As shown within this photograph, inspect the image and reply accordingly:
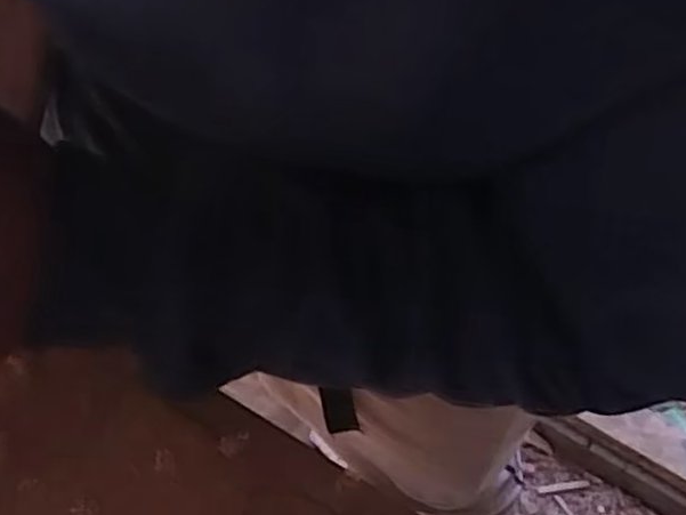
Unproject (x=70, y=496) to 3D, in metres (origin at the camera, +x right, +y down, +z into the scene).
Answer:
(-0.112, 0.097, 0.310)

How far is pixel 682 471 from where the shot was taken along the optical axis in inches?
47.10

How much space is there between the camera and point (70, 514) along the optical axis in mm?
305

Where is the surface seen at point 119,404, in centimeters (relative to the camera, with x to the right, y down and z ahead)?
(-10.0, 6.5, 33.6)

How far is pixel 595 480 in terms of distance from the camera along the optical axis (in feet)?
4.146

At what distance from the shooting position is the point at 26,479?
312 millimetres

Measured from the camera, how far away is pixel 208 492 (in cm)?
31.2

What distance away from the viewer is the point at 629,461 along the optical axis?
4.009 ft

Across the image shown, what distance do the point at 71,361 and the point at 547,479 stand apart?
110.5 centimetres

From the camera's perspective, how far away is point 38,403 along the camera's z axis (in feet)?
1.096

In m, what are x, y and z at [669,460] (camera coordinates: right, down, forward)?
(0.521, 0.321, 1.202)

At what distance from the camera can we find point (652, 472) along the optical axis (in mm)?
1200

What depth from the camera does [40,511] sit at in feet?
1.001
